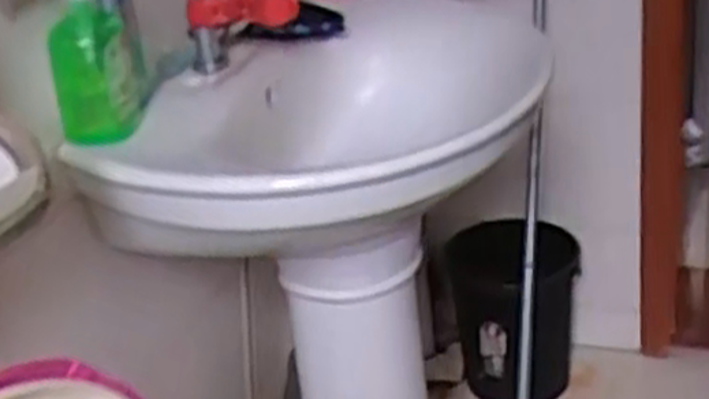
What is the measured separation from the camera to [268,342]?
1.346m

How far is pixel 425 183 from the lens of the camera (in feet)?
3.087

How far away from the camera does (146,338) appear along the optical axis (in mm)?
1343

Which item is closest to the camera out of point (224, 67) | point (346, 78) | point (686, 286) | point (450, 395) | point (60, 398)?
point (60, 398)

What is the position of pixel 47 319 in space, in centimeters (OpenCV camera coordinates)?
(-37.2, 14.5, 131.8)

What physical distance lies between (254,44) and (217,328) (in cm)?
36.4

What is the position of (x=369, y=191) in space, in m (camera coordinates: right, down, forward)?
(0.013, -0.006, 0.926)

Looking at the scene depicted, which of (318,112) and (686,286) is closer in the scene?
(318,112)

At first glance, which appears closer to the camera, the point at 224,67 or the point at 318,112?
the point at 224,67

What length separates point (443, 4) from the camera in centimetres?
115.4

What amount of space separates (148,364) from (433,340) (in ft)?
2.570

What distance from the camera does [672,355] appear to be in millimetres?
1907

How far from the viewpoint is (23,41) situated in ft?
3.085

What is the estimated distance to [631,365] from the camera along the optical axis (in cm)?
190.2

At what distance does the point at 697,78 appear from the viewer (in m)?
2.668

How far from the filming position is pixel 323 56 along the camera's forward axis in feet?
4.076

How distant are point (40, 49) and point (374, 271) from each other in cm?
41.3

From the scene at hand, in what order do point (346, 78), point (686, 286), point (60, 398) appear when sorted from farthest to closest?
1. point (686, 286)
2. point (346, 78)
3. point (60, 398)

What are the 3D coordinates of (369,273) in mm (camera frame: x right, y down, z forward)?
(16, 80, 1151)

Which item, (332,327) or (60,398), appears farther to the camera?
(332,327)

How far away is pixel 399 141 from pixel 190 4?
35.6 centimetres

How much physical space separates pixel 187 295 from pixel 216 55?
0.308m

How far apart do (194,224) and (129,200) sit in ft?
0.201
